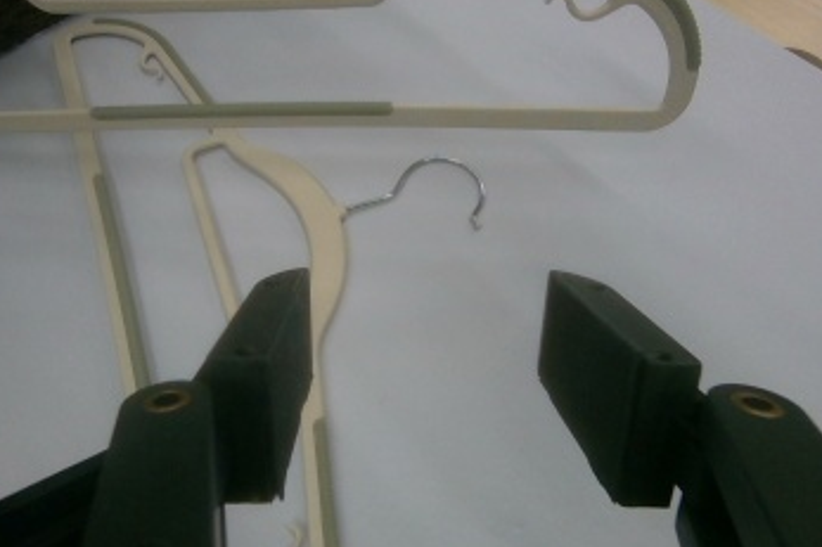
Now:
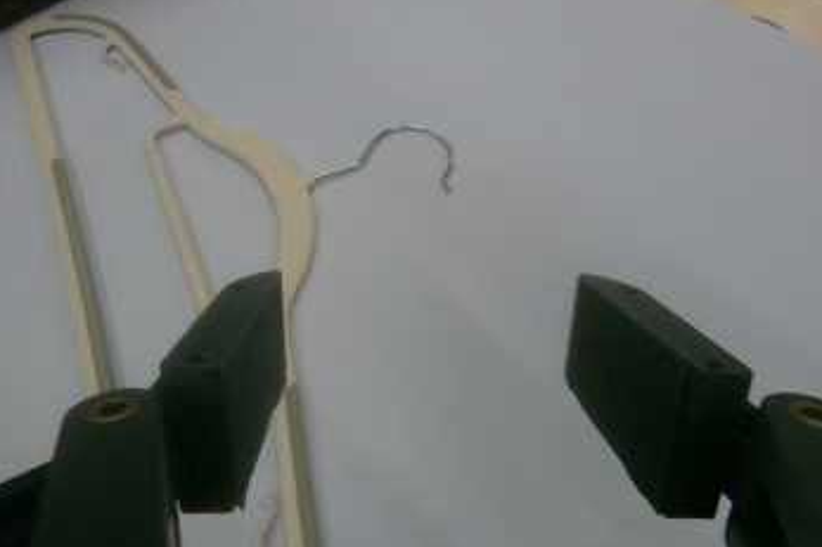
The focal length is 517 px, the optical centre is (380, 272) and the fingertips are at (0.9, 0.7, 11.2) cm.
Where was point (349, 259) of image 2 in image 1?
[377, 293]
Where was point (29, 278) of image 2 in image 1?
[73, 291]
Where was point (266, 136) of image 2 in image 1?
[301, 160]
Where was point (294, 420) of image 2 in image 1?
[322, 452]
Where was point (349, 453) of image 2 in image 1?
[369, 484]
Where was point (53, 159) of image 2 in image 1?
[95, 175]
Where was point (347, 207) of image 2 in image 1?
[378, 239]
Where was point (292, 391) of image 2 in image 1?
[320, 425]
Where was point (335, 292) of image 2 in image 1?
[363, 327]
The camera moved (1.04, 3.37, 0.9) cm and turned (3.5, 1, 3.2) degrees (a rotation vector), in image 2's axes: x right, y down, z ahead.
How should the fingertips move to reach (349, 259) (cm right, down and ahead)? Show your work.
In image 1: (377, 293)
Lens distortion: small
With the camera's turn undone = (377, 293) rotated by (-3.5, -1, -3.2) degrees = (370, 325)
Disparity in y = 325 - 259 = 66 px
Pixels from centre = 325 - 272 = 53 px
Depth = (focal length * move down - pixels from centre * move ahead) / disparity = (517 * 3.37 - 53 * 0.9) / 66 = (1742.29 - 47.7) / 66 = 1694.59 / 66 = 25.7 cm
Right of the camera = (x - centre x) * depth / focal length = (349 - 380) * 25.7 / 517 = -1.5 cm
Down from the camera = (y - centre y) * depth / focal length = (259 - 272) * 25.7 / 517 = -0.6 cm
Offset = (right, down, depth) - fingertips = (-1.5, -0.6, 25.7) - (0.9, 0.7, 11.2) = (-2.4, -1.3, 14.5) cm
Is that point where the fingertips would close? no
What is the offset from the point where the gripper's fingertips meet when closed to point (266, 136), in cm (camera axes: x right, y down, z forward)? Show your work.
In image 1: (301, 160)
Lens distortion: small
With the camera's turn undone = (301, 160) rotated by (-3.5, -1, -3.2) degrees = (287, 197)
Disparity in y = 197 - 136 = 61 px
Pixels from centre = 197 - 272 = -75 px
Depth = (focal length * move down - pixels from centre * move ahead) / disparity = (517 * 3.37 - (-75) * 0.9) / 61 = (1742.29 - (-67.5)) / 61 = 1809.79 / 61 = 29.7 cm
Right of the camera = (x - centre x) * depth / focal length = (266 - 380) * 29.7 / 517 = -6.5 cm
Down from the camera = (y - centre y) * depth / focal length = (136 - 272) * 29.7 / 517 = -7.8 cm
Offset = (right, down, depth) - fingertips = (-6.5, -7.8, 29.7) - (0.9, 0.7, 11.2) = (-7.4, -8.5, 18.5) cm
Is that point where the fingertips would close? no
